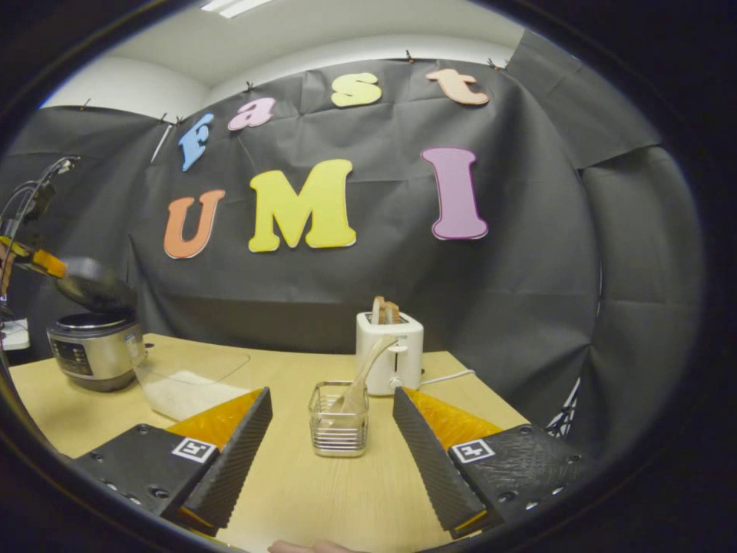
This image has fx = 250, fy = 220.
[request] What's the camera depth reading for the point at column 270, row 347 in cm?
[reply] approximately 74.0 centimetres
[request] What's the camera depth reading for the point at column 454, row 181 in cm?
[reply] approximately 61.4 centimetres
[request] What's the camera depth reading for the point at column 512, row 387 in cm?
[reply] approximately 58.0 centimetres
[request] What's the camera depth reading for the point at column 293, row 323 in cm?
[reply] approximately 71.8 centimetres
